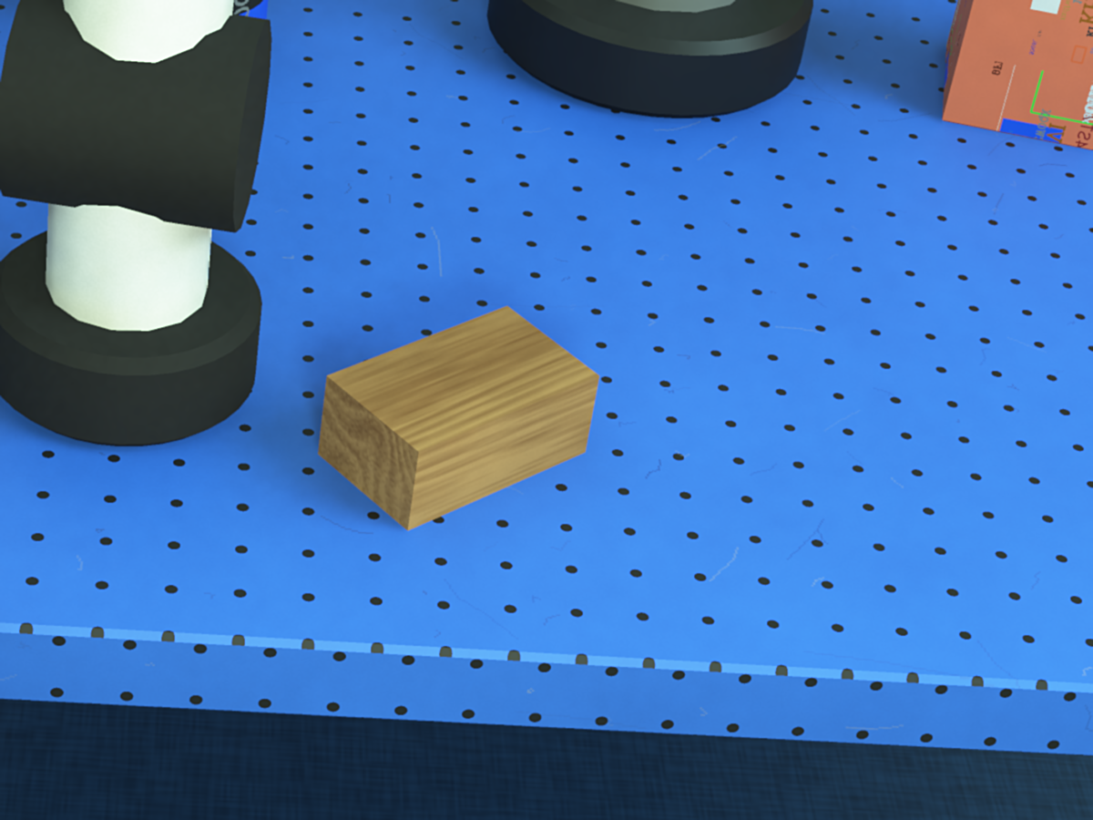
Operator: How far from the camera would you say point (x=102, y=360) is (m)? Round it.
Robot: 0.82
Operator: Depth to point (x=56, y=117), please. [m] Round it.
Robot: 0.78
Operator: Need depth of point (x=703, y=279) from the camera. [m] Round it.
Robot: 0.97
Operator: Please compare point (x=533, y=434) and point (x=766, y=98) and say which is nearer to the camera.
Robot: point (x=533, y=434)
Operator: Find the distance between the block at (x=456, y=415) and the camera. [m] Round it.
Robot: 0.83
